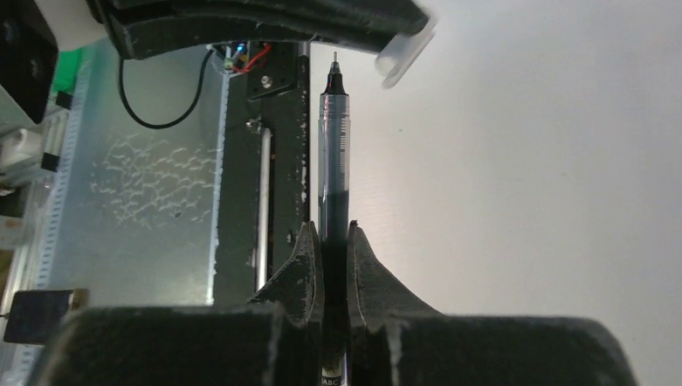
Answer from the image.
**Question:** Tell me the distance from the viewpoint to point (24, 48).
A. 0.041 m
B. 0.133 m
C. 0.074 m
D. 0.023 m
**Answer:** B

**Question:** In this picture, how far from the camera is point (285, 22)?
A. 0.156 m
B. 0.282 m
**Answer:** A

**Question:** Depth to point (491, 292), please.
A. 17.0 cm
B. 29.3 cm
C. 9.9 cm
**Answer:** B

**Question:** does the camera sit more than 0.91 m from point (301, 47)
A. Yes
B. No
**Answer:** B

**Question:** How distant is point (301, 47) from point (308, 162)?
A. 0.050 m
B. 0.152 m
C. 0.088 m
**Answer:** B

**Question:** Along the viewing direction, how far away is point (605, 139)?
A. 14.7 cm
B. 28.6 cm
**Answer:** B

